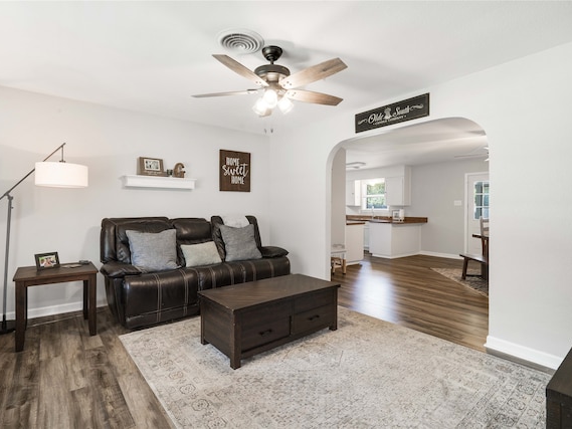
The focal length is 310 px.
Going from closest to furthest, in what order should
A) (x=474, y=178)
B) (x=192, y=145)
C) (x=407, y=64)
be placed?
1. (x=407, y=64)
2. (x=192, y=145)
3. (x=474, y=178)

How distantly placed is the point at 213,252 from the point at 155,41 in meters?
2.30

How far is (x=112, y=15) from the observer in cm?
196

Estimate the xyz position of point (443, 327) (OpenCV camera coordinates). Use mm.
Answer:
(1557, 1114, 3145)

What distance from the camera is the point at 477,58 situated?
258cm

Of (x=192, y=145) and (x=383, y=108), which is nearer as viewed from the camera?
(x=383, y=108)

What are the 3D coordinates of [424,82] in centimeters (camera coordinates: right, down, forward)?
(133, -126, 304)

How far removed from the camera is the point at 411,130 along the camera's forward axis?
4.60 meters

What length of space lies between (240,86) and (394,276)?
13.0 feet

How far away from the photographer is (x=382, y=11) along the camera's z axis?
6.41 ft

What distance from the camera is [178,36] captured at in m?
2.19

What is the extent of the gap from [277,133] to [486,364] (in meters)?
3.94

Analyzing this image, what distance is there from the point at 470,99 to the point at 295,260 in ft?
9.73

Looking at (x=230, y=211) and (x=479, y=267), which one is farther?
(x=479, y=267)

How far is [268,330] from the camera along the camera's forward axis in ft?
8.17

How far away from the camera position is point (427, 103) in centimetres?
311

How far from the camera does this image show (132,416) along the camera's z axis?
1.76 meters

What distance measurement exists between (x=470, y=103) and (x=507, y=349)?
2.10 metres

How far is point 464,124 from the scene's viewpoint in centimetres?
416

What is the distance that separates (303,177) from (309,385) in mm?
2987

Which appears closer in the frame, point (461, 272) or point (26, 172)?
point (26, 172)

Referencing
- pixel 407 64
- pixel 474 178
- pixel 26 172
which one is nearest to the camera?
pixel 407 64

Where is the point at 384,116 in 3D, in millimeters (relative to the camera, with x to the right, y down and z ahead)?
(1085, -1089, 3497)
